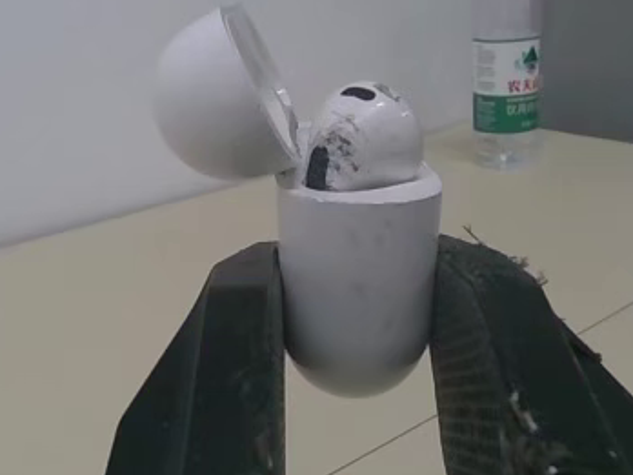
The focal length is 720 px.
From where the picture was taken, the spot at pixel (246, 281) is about 3.2 inches away.
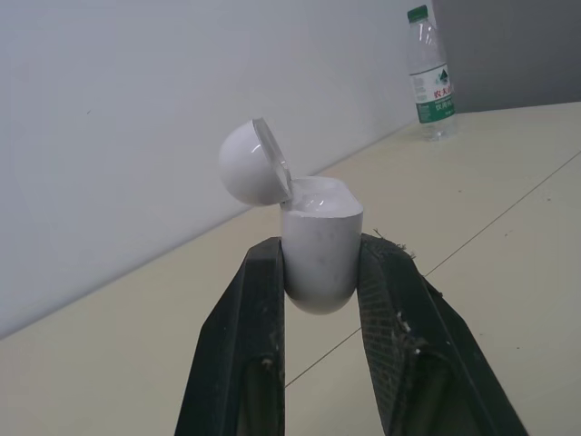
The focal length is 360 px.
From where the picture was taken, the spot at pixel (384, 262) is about 3.0 inches away.
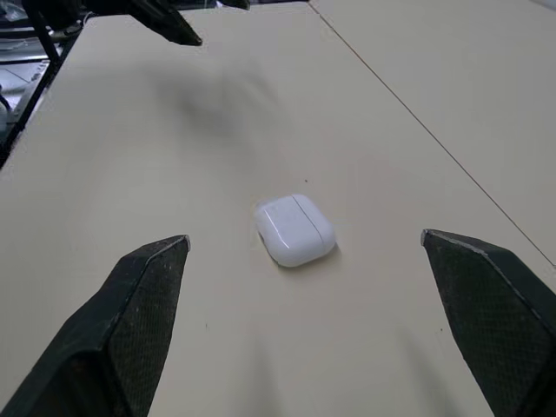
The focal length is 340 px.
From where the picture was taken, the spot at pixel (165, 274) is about 3.3 inches away.
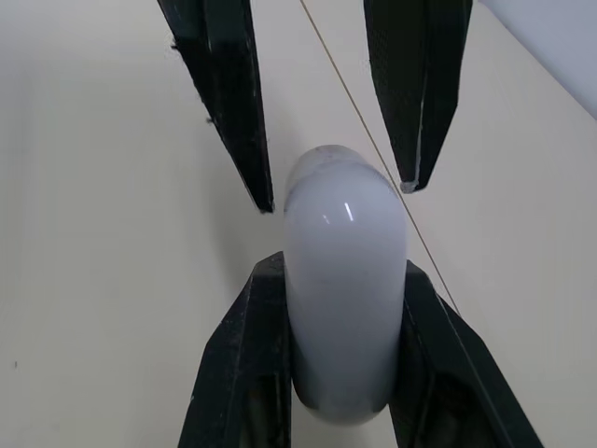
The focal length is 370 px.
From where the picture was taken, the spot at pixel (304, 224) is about 2.4 inches away.
